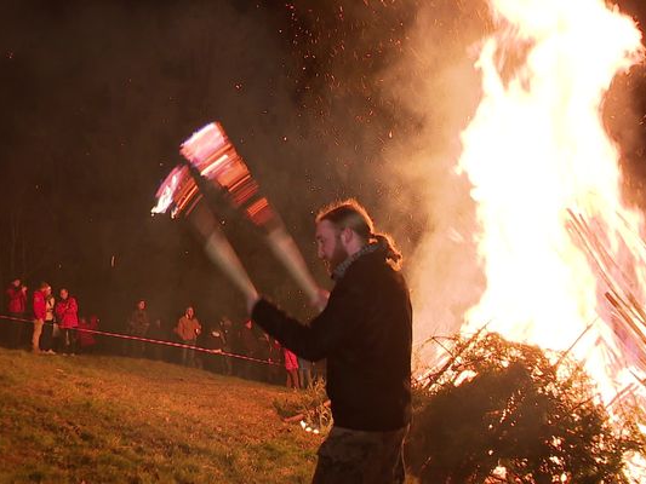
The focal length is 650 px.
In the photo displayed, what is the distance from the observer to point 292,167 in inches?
1018

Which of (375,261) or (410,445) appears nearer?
(375,261)

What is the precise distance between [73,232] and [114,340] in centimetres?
639

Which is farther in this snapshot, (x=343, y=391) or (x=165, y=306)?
(x=165, y=306)

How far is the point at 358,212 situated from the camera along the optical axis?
3.33 metres

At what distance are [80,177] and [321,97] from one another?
10.3m

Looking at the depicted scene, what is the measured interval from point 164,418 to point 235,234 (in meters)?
18.3

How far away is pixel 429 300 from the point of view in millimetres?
11407

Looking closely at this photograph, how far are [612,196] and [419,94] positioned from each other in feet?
16.0

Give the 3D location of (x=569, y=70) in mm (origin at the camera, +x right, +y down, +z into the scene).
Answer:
(3343, -2330, 8883)

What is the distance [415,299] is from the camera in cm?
1253

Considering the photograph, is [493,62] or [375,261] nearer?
[375,261]

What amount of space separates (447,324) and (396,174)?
6536 mm

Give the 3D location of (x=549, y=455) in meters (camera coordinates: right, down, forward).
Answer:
(1.84, 1.73, 5.30)

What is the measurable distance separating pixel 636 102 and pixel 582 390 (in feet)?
28.4

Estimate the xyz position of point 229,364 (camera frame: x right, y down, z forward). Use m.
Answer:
(-2.49, 3.28, 17.38)

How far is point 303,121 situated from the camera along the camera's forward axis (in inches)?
944

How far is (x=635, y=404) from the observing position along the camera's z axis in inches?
249

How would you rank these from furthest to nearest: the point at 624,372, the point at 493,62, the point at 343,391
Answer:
the point at 493,62, the point at 624,372, the point at 343,391

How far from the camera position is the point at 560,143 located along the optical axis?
345 inches

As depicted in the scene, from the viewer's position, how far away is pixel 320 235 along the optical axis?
3353 mm

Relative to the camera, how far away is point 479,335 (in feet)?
19.9

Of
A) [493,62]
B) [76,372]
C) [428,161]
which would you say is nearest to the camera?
[493,62]
